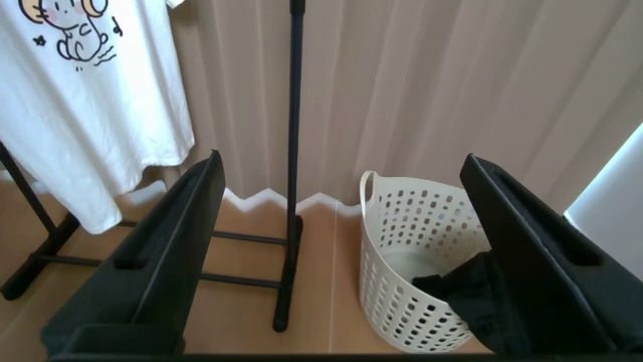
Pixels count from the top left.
The nearer to the camera, of the surface at 515,37 and the surface at 408,214, is the surface at 515,37.
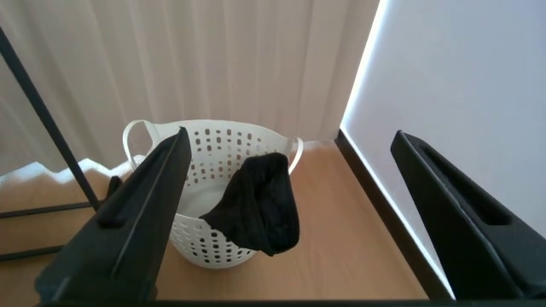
The nearer to the camera, of the surface at 21,199 and the surface at 437,97, is the surface at 437,97.
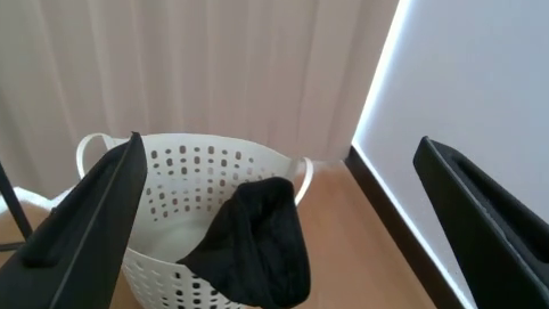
The nearer to the camera, of the surface at 380,50 and the surface at 508,5, is the surface at 508,5.
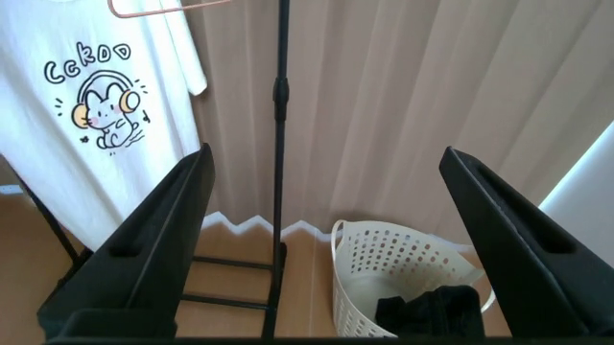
The nearer to the camera, of the surface at 430,328 and the surface at 5,124, is the surface at 5,124.
